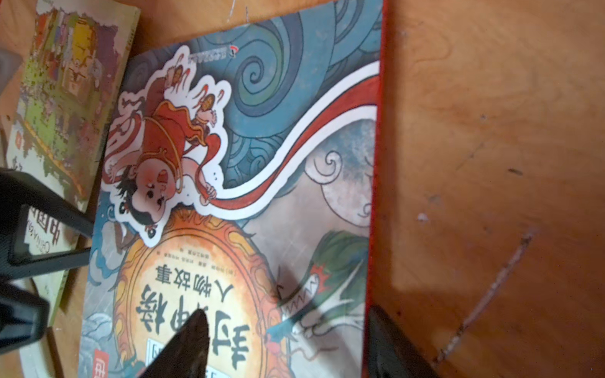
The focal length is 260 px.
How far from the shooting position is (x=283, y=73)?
11.4 centimetres

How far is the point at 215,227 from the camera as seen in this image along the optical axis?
4.98 inches

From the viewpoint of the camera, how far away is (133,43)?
0.173 m

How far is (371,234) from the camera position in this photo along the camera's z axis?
98mm

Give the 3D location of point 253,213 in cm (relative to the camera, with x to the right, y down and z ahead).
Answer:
(-2.3, 1.0, 11.8)

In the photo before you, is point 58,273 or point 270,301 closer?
point 270,301

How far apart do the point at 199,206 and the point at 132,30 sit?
12.7cm

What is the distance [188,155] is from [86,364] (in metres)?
0.143

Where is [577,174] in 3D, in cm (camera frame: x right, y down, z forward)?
(7.9, -0.4, 7.9)

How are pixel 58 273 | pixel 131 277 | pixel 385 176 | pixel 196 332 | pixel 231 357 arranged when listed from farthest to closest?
pixel 58 273 > pixel 131 277 > pixel 231 357 > pixel 385 176 > pixel 196 332

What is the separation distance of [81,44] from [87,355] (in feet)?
0.682

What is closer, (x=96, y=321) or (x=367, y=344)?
(x=367, y=344)

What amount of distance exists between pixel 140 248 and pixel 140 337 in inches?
1.81

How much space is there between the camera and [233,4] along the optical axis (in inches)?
5.28

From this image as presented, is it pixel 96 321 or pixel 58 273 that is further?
pixel 58 273

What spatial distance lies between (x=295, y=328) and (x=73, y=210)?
0.161 meters

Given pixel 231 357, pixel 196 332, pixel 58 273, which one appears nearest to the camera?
pixel 196 332

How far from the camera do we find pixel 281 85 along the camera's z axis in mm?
114

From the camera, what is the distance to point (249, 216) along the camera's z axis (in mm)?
119

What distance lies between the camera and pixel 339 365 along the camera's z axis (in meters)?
0.101

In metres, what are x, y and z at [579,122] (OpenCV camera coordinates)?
(0.080, -0.018, 0.079)

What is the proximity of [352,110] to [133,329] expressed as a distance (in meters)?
0.161

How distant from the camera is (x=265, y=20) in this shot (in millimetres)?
118
